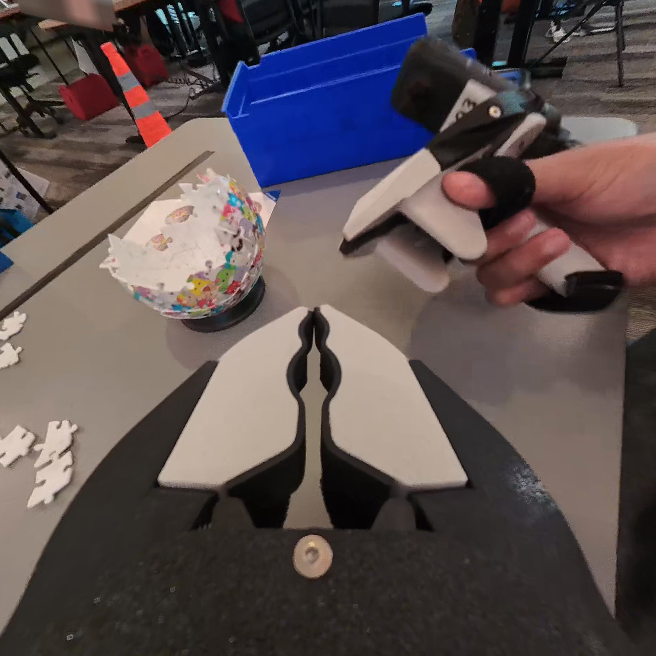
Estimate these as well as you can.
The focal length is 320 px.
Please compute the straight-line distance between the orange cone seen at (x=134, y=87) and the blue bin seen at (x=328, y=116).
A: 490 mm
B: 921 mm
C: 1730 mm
C
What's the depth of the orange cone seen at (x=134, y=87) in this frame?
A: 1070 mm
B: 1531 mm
B
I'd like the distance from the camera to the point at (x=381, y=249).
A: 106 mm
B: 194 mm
B
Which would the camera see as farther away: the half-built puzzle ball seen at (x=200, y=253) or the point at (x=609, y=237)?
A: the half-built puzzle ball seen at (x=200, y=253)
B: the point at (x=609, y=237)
A
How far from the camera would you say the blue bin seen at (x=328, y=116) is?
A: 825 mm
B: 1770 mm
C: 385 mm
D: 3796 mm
C
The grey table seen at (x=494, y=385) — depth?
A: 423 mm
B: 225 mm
B
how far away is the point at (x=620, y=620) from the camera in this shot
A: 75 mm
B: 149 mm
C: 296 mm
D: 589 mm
B
